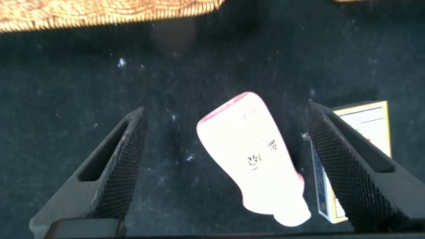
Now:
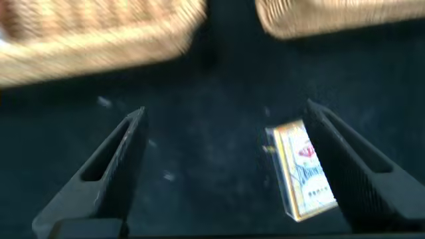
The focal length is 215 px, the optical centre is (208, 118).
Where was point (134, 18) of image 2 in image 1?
out of view
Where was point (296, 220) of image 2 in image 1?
[331, 221]
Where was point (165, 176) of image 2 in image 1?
[185, 156]
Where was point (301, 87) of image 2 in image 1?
[356, 65]
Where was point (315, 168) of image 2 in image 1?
hidden
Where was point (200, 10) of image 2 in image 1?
out of view
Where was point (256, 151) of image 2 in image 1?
[294, 137]
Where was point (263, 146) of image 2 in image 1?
[301, 133]
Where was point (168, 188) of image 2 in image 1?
[187, 170]
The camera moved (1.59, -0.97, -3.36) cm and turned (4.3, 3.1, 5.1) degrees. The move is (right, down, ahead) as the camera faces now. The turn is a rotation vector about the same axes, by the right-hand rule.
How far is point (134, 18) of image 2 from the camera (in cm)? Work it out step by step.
In image 1: out of view, so can't triangulate
Depth by eye ≈ 18.8 cm
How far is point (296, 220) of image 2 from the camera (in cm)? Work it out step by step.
In image 1: (331, 221)
Lens distortion: small
Without the rotation = (331, 221) rotated by (-4.3, -3.1, -5.1) degrees = (330, 227)
Parallax in x = 330 - 296 = 34 px
Pixels from centre = 330 - 208 = 122 px
Depth = (focal length · move right - pixels from centre · move ahead) / parallax = (215 · 1.59 - 122 · (-3.36)) / 34 = (341.85 - (-409.92)) / 34 = 751.77 / 34 = 22.1 cm
